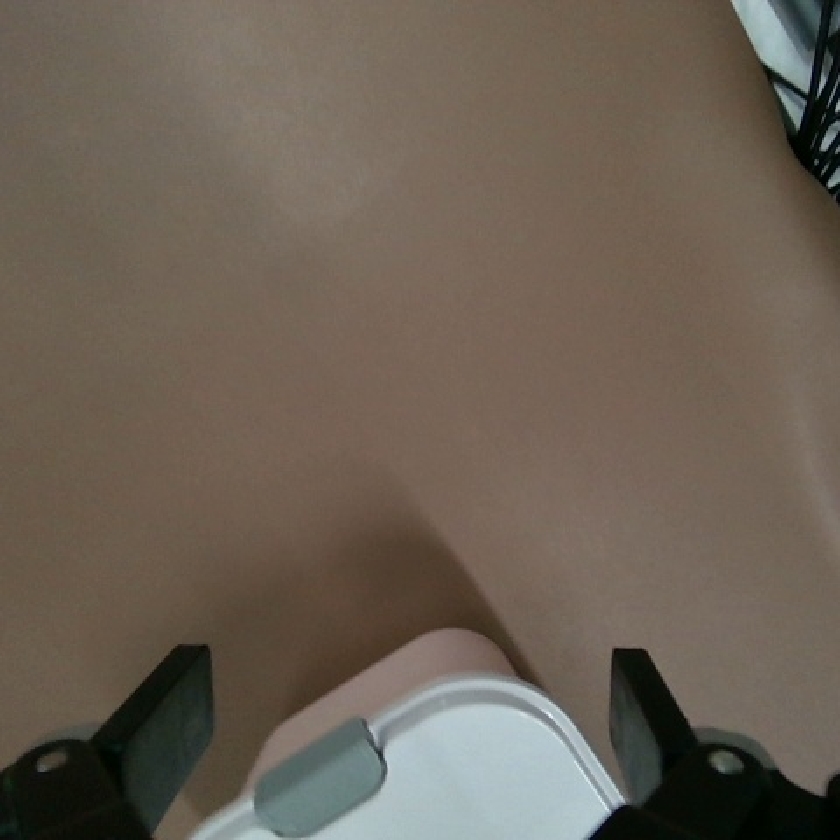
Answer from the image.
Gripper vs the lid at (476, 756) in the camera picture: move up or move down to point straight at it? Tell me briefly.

Down, in the image.

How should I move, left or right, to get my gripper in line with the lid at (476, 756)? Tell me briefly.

Should be right.

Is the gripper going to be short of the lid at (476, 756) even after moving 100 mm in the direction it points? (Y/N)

Y

